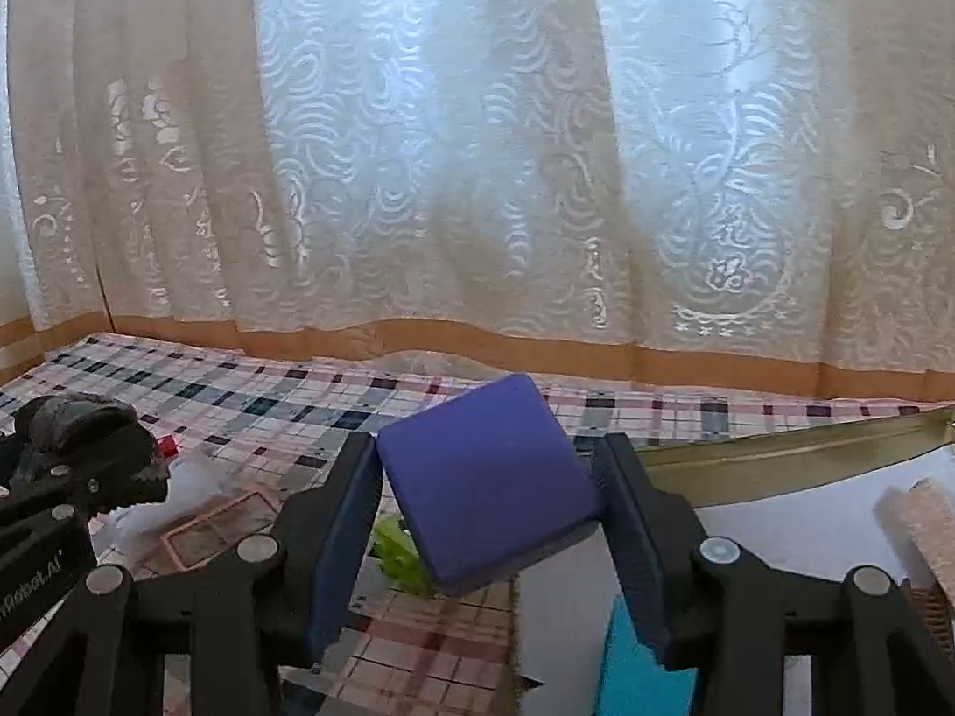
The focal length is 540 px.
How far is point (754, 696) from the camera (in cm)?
4.3
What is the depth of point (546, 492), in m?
0.102
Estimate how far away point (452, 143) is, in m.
0.391
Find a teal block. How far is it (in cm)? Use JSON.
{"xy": [641, 700], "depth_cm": 12.9}
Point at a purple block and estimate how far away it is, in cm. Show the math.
Pixel: (489, 483)
Edges: (405, 518), (574, 448)
Apparent span = sqrt((574 - 405)^2 + (518 - 448)^2) = 183 px
Real span ≈ 3.7 cm
Distance from the camera = focal length * real span / apparent span = 540 * 3.7 / 183 = 10.9 cm
